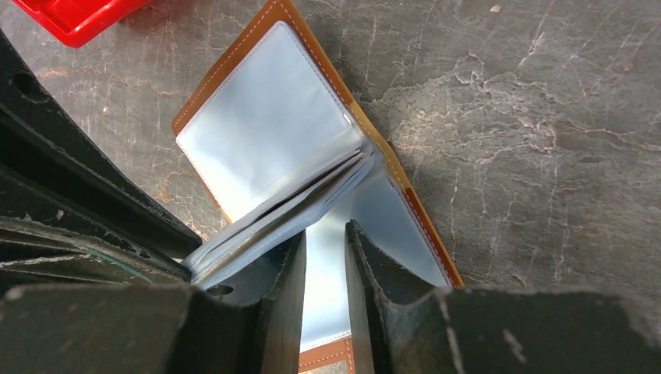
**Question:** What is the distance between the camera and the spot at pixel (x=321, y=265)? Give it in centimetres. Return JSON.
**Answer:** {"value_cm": 16.8}

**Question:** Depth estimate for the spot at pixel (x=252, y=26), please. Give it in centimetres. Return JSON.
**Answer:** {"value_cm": 14.3}

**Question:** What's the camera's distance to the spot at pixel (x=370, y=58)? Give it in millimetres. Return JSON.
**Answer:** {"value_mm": 148}

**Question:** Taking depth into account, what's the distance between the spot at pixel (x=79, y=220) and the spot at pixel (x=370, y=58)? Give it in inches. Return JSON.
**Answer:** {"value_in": 4.9}

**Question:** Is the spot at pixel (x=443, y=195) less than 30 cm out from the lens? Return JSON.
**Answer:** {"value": true}

